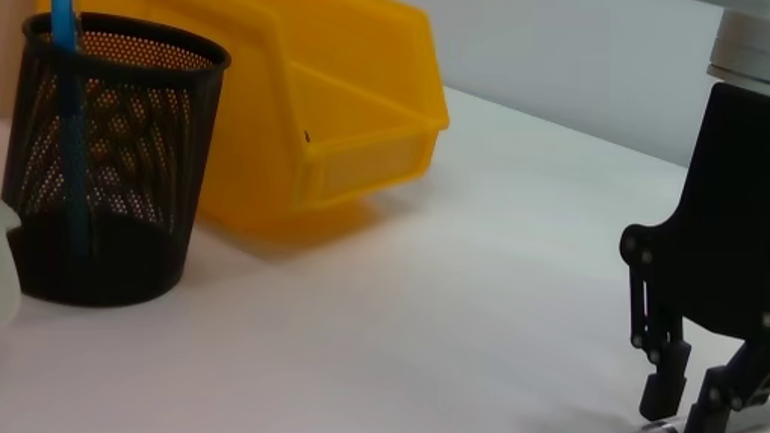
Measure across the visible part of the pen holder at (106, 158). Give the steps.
Real size ≈ 12.9 cm
Opposite edges: (69, 305), (132, 18)
Apparent size = √((132 - 69)² + (305 - 18)²) = 294 px
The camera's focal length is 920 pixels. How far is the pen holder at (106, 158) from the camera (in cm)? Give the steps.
Depth = focal length · real size / apparent size = 920 · 12.9 / 294 = 40.4 cm
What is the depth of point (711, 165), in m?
0.34
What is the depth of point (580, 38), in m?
0.87
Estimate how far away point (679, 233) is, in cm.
34.4
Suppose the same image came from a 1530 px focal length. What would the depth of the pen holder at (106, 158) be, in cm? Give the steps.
Depth = focal length · real size / apparent size = 1530 · 12.9 / 294 = 67.1 cm
